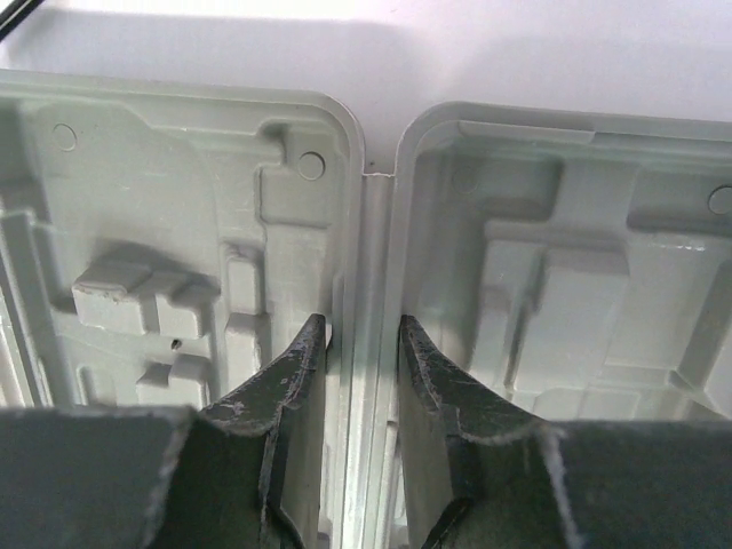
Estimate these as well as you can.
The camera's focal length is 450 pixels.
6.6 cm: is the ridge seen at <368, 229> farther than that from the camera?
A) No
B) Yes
B)

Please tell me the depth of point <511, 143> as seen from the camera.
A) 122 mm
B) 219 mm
A)

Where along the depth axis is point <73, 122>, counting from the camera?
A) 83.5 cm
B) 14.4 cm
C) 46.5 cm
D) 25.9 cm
B)

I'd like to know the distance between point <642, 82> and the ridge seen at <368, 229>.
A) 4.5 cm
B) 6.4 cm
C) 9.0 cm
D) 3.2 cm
C)

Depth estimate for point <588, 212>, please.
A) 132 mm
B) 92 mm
A)

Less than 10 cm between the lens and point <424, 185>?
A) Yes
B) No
B)

